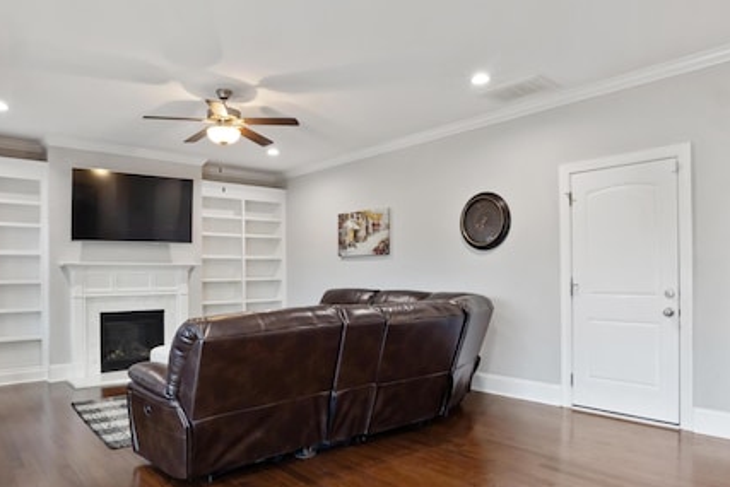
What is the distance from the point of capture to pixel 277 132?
19.2 feet

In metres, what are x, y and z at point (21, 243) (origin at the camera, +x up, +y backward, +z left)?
(0.00, -5.71, 3.84)

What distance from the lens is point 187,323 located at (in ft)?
8.83

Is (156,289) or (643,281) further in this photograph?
(156,289)

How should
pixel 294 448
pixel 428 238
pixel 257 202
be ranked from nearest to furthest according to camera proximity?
pixel 294 448 < pixel 428 238 < pixel 257 202

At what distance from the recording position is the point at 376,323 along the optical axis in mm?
3381

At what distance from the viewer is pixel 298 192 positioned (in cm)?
783

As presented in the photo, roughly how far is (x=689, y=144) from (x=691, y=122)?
16cm

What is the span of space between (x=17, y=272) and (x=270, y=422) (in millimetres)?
4287

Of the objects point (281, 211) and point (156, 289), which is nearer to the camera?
point (156, 289)

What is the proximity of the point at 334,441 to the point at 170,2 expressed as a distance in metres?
2.82

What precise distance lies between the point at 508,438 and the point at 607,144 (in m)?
2.52

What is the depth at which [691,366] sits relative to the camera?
13.4ft

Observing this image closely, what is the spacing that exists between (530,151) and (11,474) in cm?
474

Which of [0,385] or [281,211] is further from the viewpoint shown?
[281,211]

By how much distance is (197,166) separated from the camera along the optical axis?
22.3 feet

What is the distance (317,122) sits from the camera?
549cm

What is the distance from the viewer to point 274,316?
292cm

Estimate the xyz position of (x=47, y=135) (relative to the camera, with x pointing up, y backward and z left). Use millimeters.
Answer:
(1150, -5572, 3413)

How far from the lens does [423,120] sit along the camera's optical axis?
554cm

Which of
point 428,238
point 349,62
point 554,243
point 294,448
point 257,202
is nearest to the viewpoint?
point 294,448

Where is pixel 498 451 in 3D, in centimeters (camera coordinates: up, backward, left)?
(-137, -350, -86)

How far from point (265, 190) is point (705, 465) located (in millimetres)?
6088
